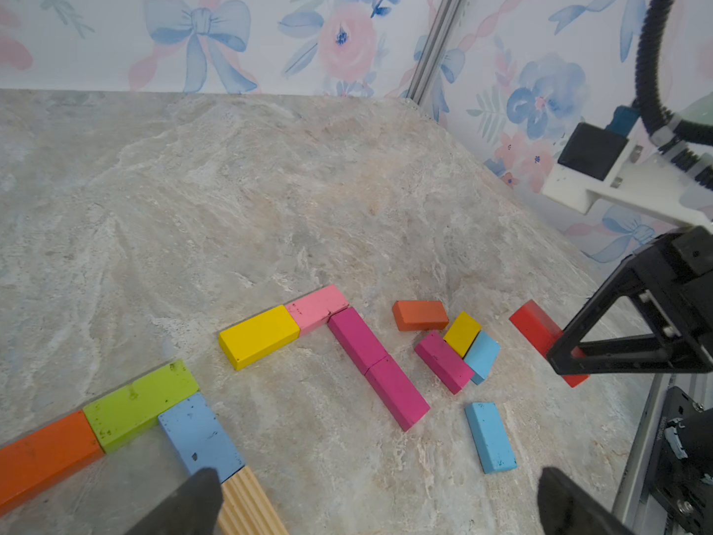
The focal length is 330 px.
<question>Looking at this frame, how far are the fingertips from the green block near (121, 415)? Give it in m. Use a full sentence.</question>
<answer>The gap between the jaw tips and the green block near (121, 415) is about 0.201 metres.</answer>
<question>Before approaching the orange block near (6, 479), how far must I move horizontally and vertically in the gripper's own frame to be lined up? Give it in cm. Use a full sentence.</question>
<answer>In the gripper frame, pointing the fingers straight at the orange block near (6, 479) calls for a shift of 19.9 centimetres to the left and 7.5 centimetres down.</answer>
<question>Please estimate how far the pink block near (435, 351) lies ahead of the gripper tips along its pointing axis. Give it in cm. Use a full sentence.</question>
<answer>Looking down the gripper's axis, the fingertips are behind the pink block near (435, 351) by 20.7 centimetres.</answer>
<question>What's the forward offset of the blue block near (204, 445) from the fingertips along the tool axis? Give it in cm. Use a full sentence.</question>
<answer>Depth-wise, along the approach, the blue block near (204, 445) lies in front of the fingers by 8.8 centimetres.</answer>
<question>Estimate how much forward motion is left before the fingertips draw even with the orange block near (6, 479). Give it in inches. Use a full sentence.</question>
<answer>Ignoring sideways offset, the orange block near (6, 479) is ahead of the fingertips along the gripper's pointing direction by 2.1 inches.</answer>
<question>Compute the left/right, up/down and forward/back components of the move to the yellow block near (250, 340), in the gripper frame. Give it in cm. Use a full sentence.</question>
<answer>The fingertips will meet the yellow block near (250, 340) after a gripper-frame move of 10.5 centimetres to the left, 6.8 centimetres down and 16.1 centimetres forward.</answer>
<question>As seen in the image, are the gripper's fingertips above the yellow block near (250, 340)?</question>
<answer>No.</answer>
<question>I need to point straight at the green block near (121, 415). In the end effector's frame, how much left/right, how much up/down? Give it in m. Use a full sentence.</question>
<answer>The sideways and vertical offset from the gripper's axis to the green block near (121, 415) is 0.163 metres to the left and 0.072 metres down.</answer>
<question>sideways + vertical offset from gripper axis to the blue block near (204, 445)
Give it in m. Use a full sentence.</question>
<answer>In gripper coordinates, pointing the fingers straight at the blue block near (204, 445) calls for a shift of 0.114 metres to the left and 0.093 metres down.</answer>
